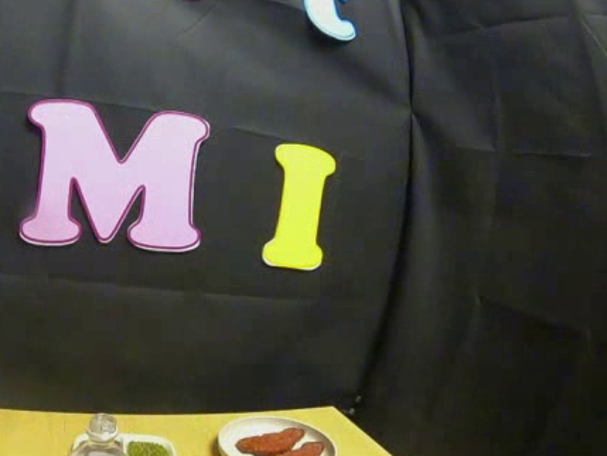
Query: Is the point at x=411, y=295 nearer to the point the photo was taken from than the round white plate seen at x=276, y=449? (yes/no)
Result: no
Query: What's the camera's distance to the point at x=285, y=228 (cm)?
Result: approximately 102.6 cm
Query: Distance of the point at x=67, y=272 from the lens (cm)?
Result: approximately 74.7 cm
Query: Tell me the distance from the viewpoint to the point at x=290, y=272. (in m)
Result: approximately 1.038 m
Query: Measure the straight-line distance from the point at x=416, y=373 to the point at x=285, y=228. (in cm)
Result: approximately 57.3 cm
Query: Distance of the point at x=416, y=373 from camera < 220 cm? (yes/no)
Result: yes
